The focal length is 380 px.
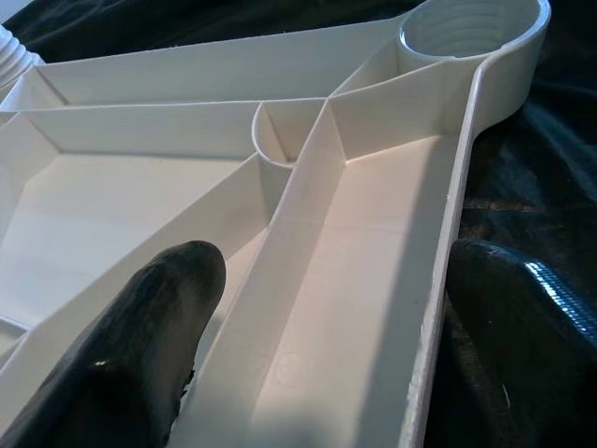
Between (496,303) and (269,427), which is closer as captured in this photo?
(496,303)

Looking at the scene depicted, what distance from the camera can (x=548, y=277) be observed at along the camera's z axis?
0.224ft

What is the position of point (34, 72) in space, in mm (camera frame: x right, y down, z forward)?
(-220, -126, 309)

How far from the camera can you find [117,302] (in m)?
0.067

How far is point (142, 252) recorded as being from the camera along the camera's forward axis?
14.6 centimetres

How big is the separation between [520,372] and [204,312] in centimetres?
6.9

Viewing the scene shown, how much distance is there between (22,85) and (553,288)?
0.380 m

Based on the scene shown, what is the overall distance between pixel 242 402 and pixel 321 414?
0.025m

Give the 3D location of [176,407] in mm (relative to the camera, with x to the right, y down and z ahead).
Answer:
(-25, 36, 76)

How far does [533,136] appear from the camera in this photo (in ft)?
0.518

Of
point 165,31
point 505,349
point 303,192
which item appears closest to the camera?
point 505,349

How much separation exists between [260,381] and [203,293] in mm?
52

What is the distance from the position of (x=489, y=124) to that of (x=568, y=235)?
0.059 metres

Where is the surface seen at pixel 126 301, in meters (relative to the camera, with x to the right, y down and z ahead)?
(-0.031, 0.013, 0.066)

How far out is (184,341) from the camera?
3.12 inches

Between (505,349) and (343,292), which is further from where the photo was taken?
(343,292)

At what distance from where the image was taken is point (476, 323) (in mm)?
85

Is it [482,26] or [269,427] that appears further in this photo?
[482,26]

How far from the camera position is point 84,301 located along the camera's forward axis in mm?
143

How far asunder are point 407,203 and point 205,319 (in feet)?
0.312

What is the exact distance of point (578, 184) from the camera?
0.136 m

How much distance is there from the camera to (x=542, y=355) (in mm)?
64

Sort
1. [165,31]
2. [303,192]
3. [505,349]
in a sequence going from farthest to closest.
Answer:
[165,31] → [303,192] → [505,349]
